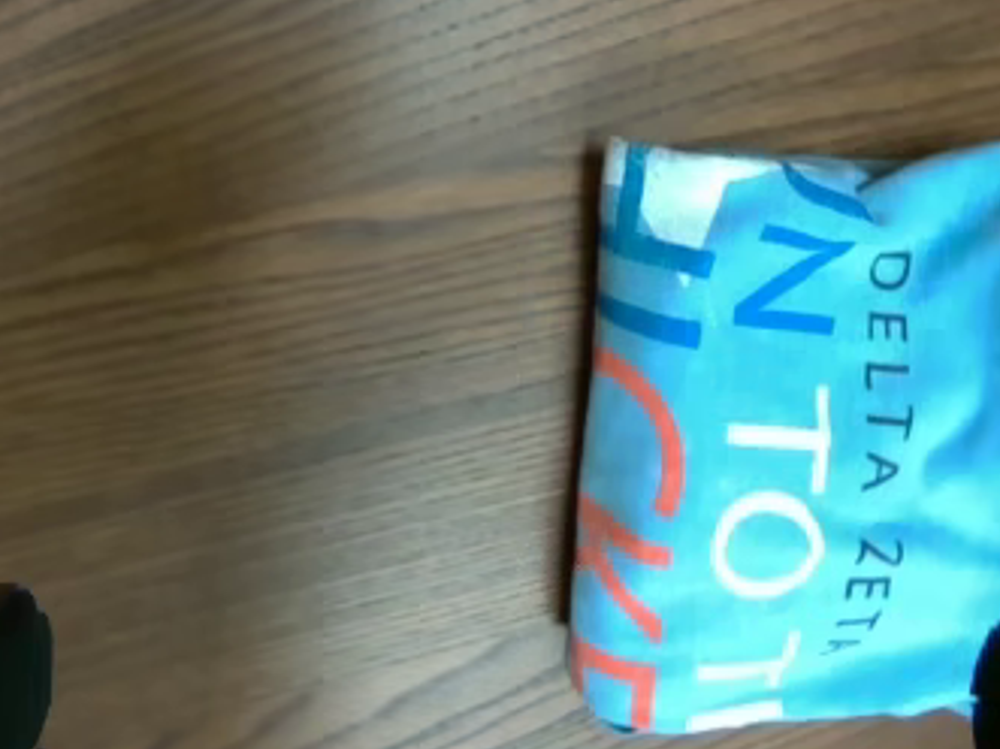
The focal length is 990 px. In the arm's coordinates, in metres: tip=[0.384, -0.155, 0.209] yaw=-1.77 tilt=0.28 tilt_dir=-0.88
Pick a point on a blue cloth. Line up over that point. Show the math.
Blue cloth: at (874, 321)
Where the gripper would land: (390, 239)
Gap right in the image ~ 0.142 m
Gap up in the image ~ -0.020 m
Image right, in the arm's axes = (cos(yaw), sin(yaw)) = (cos(-1.77), sin(-1.77)) = (-0.198, -0.980)
Image up, in the arm's axes = (-sin(yaw), cos(yaw)) = (0.980, -0.198)
Move = gap right * image right + gap up * image up = 0.142 * (-0.198, -0.980) + (-0.020) * (0.980, -0.198) = (-0.048, -0.135) m
Goal = tip + move = (0.384, -0.155) + (-0.048, -0.135) = (0.336, -0.290) m
Length of the move = sqrt((-0.048)**2 + (-0.135)**2) = 0.143 m
Lined up to begin with (within 0.02 m)? 0.143 >= 0.02, so no
